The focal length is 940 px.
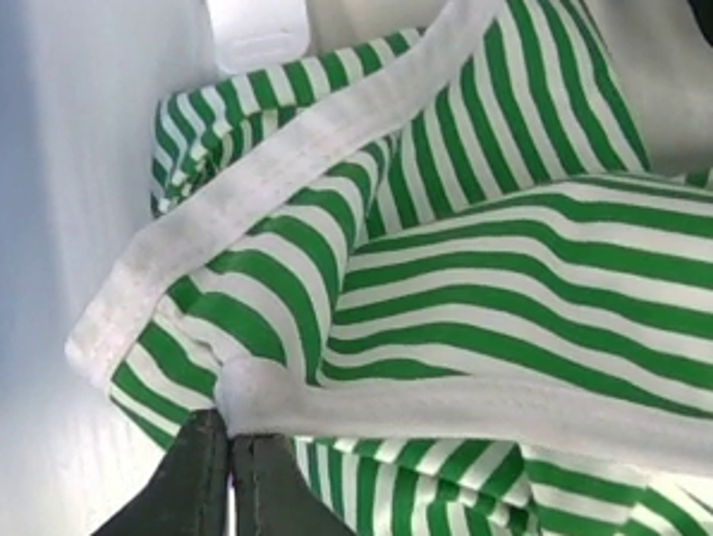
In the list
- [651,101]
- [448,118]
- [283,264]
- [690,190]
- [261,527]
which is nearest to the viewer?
[261,527]

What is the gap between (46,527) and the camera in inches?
12.80

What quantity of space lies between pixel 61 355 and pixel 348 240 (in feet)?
0.471

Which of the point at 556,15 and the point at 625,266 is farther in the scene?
the point at 556,15

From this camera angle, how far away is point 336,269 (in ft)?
0.686

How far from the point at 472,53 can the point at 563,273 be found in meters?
0.071

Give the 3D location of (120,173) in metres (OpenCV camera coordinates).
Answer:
(-0.078, -0.031, 0.303)

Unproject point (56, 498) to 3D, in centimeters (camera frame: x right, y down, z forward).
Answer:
(-10.8, 8.3, 32.3)

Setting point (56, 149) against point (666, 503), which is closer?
point (666, 503)

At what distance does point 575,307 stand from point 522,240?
20mm

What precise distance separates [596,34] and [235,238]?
11.8 cm

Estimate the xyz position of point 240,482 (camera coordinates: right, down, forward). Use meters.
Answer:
(-0.014, 0.025, 0.108)

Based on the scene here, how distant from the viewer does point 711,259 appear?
21.6 cm

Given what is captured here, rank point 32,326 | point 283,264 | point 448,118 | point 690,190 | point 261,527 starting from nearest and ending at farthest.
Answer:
point 261,527 → point 283,264 → point 690,190 → point 448,118 → point 32,326

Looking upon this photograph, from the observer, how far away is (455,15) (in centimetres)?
25.6

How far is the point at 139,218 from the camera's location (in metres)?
0.304

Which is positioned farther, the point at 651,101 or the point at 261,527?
the point at 651,101

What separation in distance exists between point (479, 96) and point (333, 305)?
0.081 m

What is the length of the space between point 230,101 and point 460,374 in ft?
0.332

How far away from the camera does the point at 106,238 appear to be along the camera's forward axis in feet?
1.005

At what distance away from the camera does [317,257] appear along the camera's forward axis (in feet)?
0.679

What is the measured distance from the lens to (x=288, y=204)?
0.222 m

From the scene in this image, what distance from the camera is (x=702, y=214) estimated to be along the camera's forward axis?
0.219 metres
